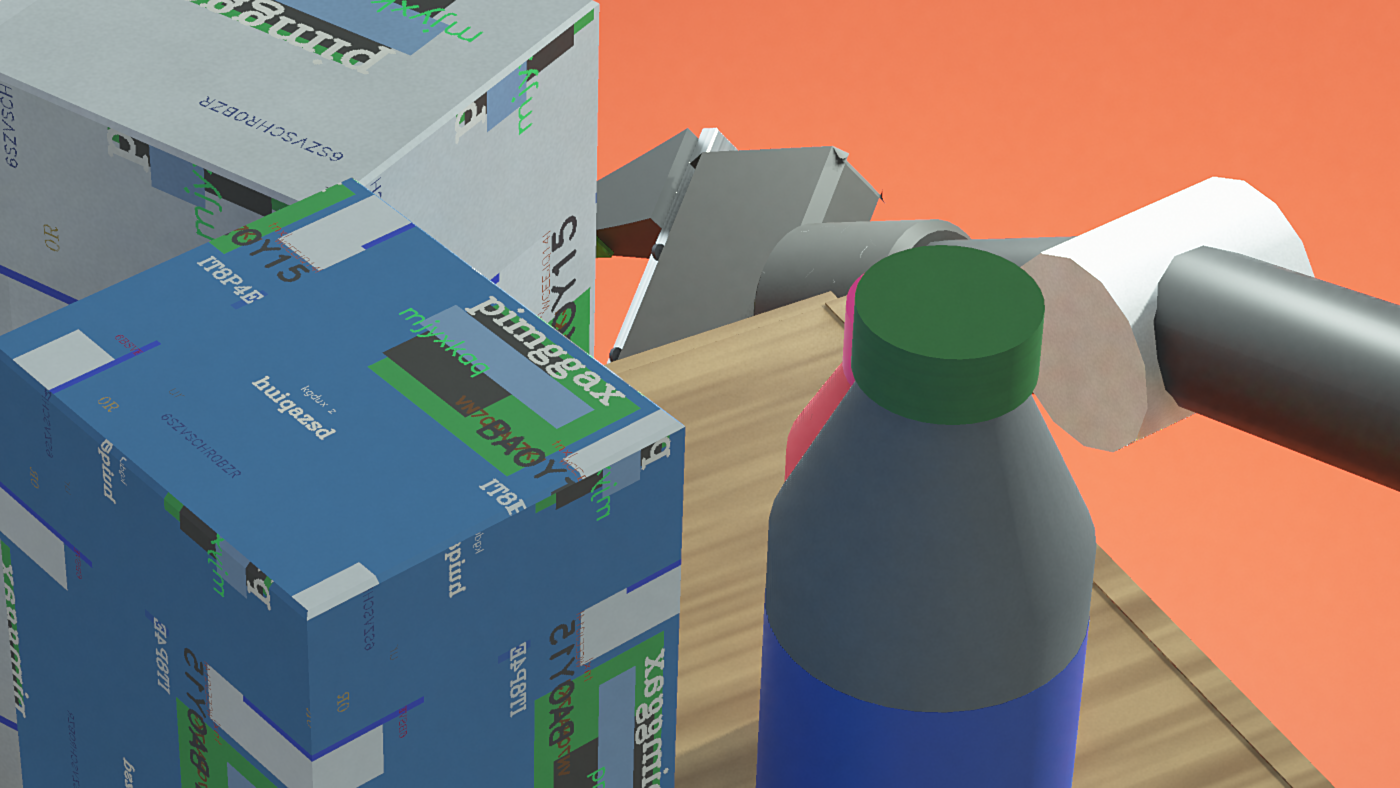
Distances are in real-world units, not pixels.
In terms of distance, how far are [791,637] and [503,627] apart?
0.129 m

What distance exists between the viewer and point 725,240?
1.228 metres

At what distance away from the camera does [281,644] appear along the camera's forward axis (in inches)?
23.11

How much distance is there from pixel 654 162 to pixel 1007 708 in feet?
1.831

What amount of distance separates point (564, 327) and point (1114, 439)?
0.398 metres

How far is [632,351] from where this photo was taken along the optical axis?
4.020 ft

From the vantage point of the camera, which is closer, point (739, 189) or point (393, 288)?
point (393, 288)

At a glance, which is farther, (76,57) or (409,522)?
(76,57)

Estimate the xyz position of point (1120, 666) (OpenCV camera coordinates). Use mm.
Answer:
(82, 53, 872)

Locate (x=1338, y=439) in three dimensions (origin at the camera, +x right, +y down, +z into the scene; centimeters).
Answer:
(14.7, 1.0, 103.2)

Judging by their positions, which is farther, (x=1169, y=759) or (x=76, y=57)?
(x=1169, y=759)

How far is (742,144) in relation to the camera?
59.59 inches

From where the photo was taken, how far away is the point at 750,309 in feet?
3.957

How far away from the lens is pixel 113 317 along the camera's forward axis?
0.627m

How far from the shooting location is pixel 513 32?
70.2 cm

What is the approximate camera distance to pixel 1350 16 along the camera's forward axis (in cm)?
158.6

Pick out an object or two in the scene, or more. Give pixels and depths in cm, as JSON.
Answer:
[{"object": "bottle", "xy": [929, 551], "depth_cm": 70.9}]

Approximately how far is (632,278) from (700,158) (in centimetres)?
20.2
